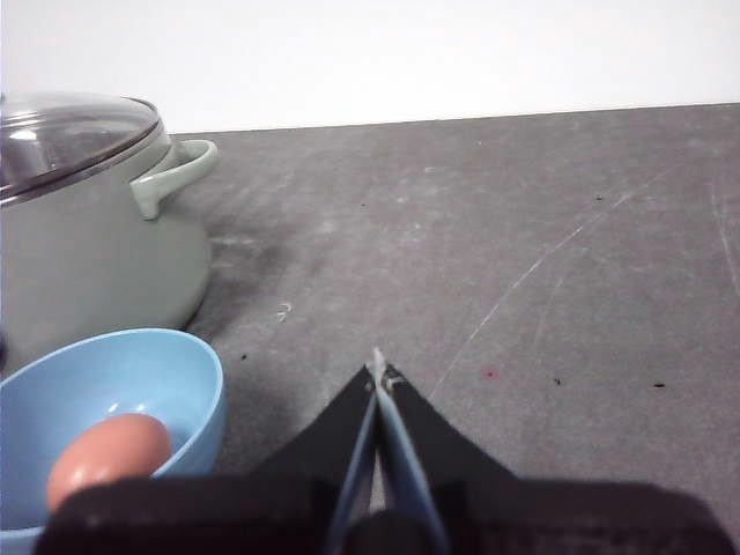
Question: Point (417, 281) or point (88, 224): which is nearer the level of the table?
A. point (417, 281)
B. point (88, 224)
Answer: A

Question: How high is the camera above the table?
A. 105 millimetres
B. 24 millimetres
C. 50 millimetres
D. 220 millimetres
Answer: D

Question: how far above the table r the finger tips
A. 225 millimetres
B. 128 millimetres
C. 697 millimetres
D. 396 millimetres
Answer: B

